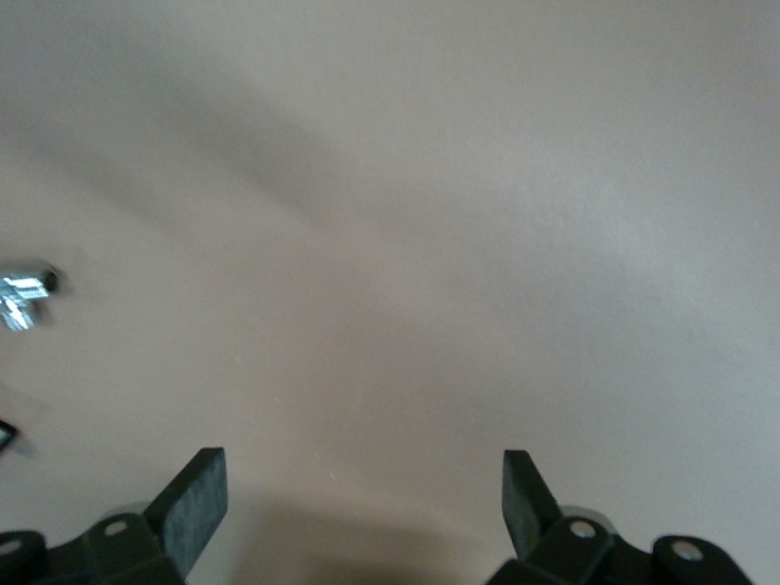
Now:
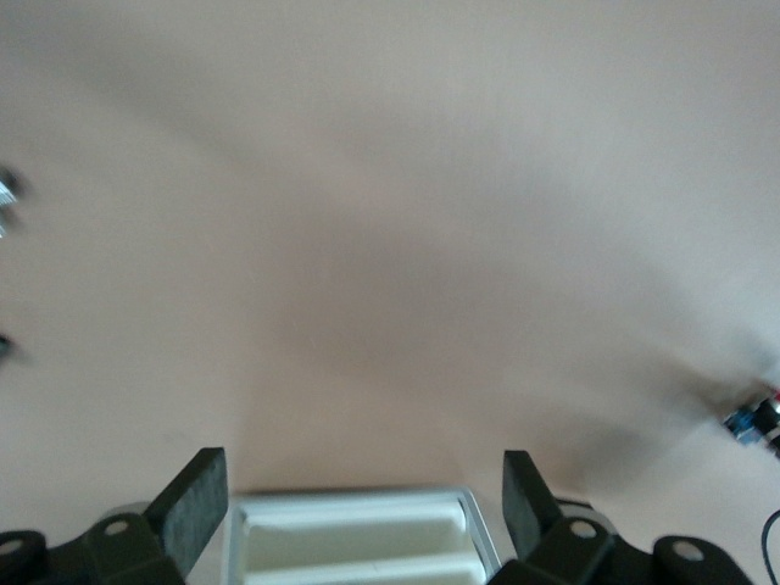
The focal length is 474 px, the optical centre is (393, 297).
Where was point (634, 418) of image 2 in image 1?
out of view
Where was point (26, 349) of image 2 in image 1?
[31, 439]
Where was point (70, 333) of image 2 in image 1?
[79, 428]
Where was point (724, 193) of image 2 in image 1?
out of view
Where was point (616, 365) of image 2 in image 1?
hidden
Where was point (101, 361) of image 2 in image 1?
[106, 460]
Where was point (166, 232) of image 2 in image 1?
[194, 339]
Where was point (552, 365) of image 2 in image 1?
hidden
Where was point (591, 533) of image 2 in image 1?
on the gripper
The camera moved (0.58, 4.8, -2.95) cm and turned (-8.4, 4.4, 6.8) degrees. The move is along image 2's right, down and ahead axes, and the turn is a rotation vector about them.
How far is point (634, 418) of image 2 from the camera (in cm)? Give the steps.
Match in image 1: out of view, so can't triangulate
Estimated depth ≈ 57.5 cm
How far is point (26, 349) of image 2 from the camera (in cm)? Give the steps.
Match in image 1: (31, 439)
Lens distortion: small
Corrected for the turn = (31, 439) rotated by (8.4, -4.4, -6.8) degrees = (2, 417)
Shift in y = 417 - 349 = 68 px
Pixels from centre = 417 - 297 = 120 px
Depth = (focal length × move down - pixels from centre × move ahead) / shift = (474 × 4.8 - 120 × (-2.95)) / 68 = (2275.2 - (-354)) / 68 = 2629.2 / 68 = 38.7 cm
